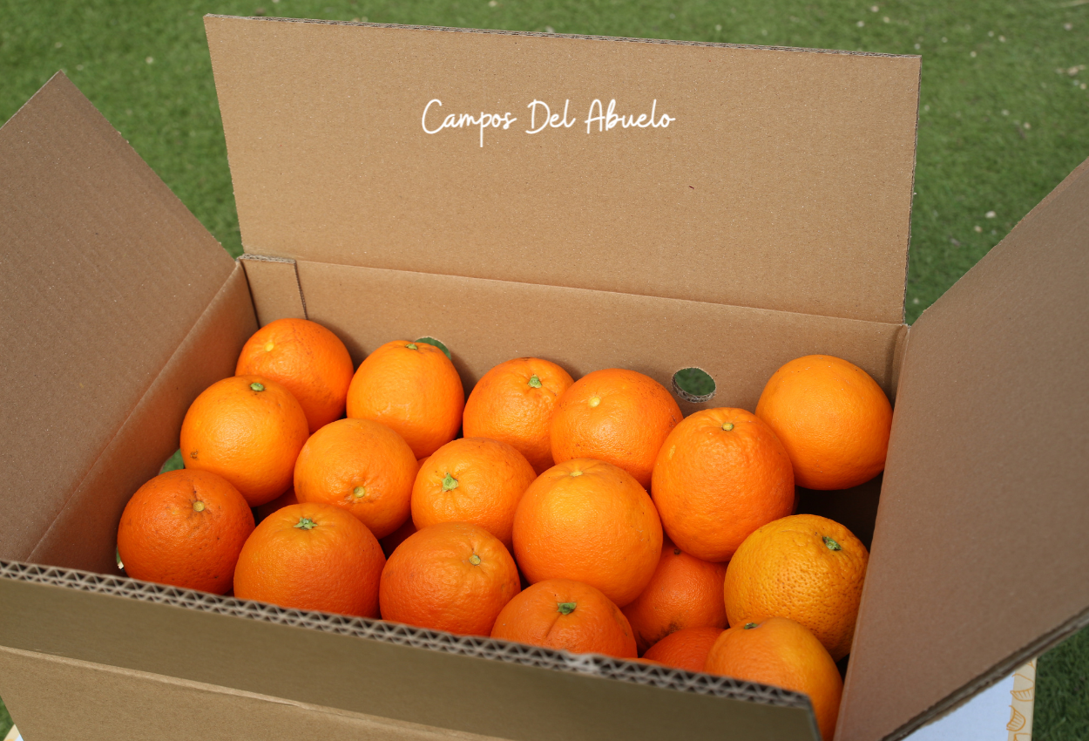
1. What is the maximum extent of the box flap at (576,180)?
0.424 metres
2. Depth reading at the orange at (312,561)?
0.535 metres
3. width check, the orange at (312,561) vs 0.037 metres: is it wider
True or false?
true
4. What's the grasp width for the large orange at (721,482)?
0.078 metres
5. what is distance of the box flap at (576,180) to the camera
0.636 metres
